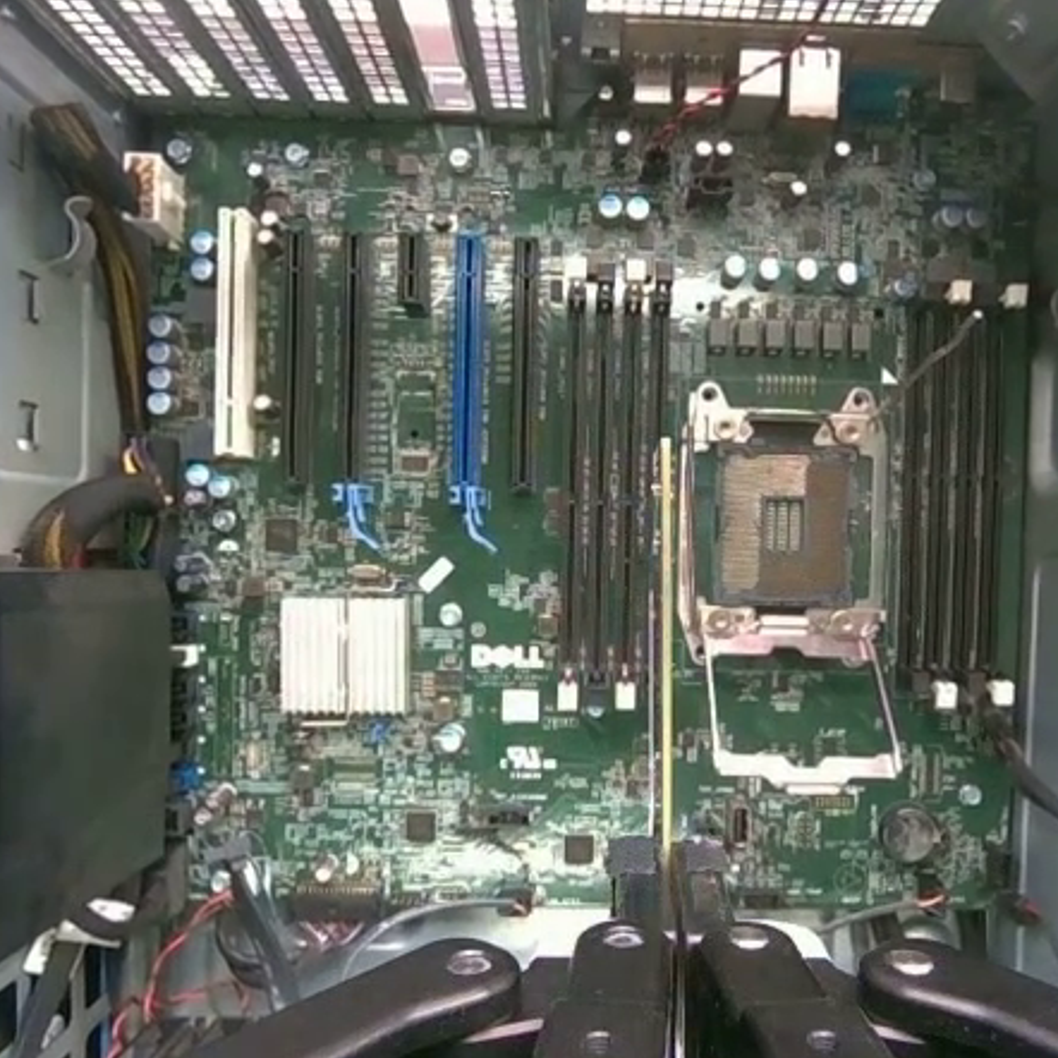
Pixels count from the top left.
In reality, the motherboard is 12.1in wide.
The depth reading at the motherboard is 13.6in.
